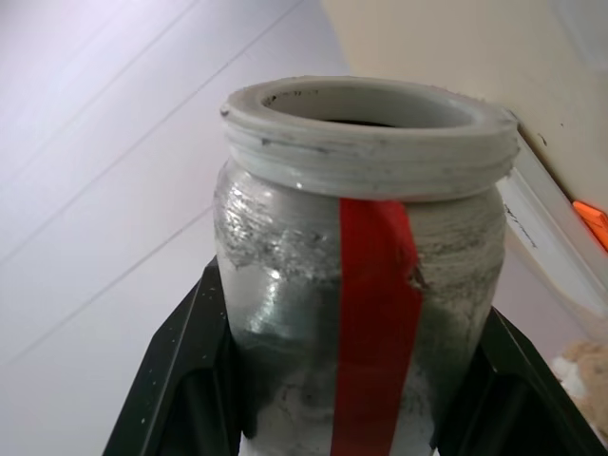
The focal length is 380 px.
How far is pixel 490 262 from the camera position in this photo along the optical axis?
0.058m

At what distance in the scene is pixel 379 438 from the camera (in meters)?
0.063

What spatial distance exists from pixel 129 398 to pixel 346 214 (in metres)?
0.043

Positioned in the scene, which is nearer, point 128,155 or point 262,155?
point 262,155

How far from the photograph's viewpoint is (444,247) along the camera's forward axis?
0.055 metres

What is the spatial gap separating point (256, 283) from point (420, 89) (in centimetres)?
4.4

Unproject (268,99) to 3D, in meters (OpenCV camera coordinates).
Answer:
(-0.006, -0.022, 0.064)

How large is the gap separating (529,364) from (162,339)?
0.201 feet

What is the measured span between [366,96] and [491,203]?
0.029 m

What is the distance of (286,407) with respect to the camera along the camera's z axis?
6.1cm

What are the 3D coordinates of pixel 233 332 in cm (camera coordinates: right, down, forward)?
(-1.2, 1.7, 6.3)

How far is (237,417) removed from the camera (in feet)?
0.222

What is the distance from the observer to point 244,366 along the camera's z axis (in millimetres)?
63

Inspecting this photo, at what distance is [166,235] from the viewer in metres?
0.740

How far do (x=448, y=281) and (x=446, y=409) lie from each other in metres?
0.027

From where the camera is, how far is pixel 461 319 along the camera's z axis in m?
0.057

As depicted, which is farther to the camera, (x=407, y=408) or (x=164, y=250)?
(x=164, y=250)

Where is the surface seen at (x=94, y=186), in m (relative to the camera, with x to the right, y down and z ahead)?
(-0.430, -0.088, 0.764)

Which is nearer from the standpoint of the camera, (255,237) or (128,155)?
(255,237)

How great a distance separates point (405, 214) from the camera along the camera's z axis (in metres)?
0.054
